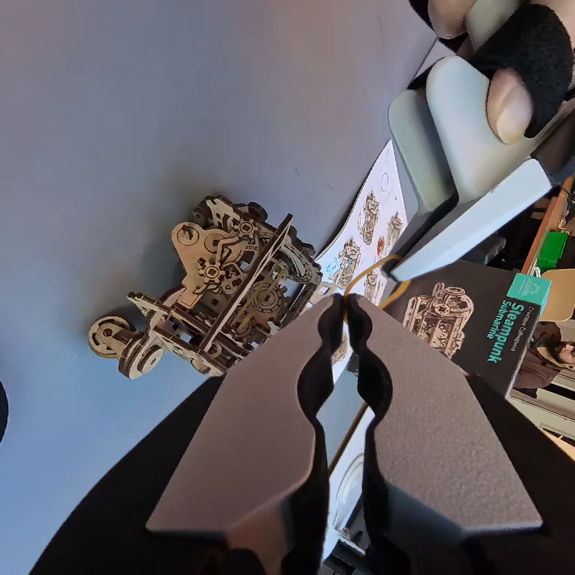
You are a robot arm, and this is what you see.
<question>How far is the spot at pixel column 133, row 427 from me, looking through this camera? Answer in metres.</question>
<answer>approximately 0.251 metres</answer>
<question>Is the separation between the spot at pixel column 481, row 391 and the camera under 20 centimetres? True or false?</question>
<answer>true</answer>
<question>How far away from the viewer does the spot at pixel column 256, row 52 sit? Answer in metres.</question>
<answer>approximately 0.255 metres</answer>
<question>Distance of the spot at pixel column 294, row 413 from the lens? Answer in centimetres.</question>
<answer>approximately 8.4 centimetres</answer>
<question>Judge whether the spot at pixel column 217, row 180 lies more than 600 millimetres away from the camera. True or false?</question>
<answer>false</answer>
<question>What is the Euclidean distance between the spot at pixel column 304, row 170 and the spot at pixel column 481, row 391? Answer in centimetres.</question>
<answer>approximately 25.6 centimetres</answer>
